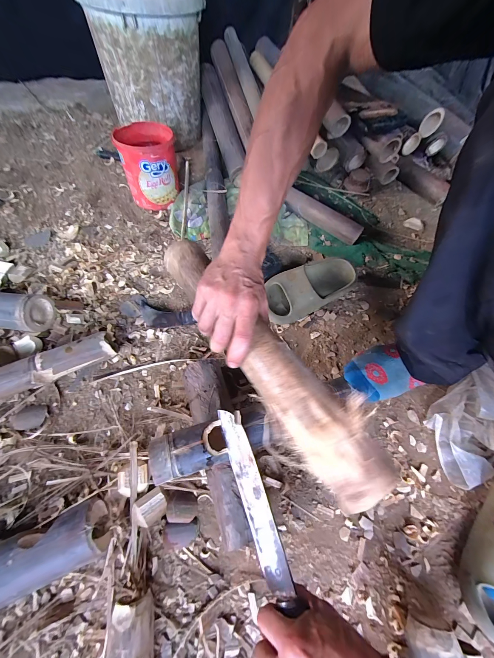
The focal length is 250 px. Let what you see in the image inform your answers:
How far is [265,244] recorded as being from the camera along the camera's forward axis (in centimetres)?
32.0

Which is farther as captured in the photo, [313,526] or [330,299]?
[330,299]

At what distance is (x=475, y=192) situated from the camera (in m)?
0.179

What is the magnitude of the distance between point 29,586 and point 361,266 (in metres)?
0.804

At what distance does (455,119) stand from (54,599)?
1561mm

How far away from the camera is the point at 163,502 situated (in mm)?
387

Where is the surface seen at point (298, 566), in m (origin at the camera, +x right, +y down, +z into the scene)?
(0.075, 0.347, 0.369)

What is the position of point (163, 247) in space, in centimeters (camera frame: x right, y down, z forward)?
(-20.8, -20.4, 63.1)

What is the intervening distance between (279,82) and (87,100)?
98.0 centimetres

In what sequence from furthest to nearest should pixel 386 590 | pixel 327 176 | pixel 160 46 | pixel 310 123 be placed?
pixel 327 176 > pixel 160 46 > pixel 386 590 > pixel 310 123

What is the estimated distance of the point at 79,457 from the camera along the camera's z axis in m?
0.419

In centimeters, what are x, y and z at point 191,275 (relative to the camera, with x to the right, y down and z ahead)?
(-7.7, -7.5, 35.1)

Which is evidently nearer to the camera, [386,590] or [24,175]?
[386,590]

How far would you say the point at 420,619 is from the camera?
1.001 feet

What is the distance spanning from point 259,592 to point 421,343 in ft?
1.341

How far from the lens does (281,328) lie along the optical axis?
0.551 metres

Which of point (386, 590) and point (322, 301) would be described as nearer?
point (386, 590)

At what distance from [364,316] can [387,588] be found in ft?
1.517

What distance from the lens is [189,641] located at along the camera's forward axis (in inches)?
12.96

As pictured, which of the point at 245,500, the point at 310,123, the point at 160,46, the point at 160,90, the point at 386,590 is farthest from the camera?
the point at 160,90

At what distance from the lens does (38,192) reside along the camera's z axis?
695 millimetres

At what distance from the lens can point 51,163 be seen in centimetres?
75.0

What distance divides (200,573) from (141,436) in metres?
0.214
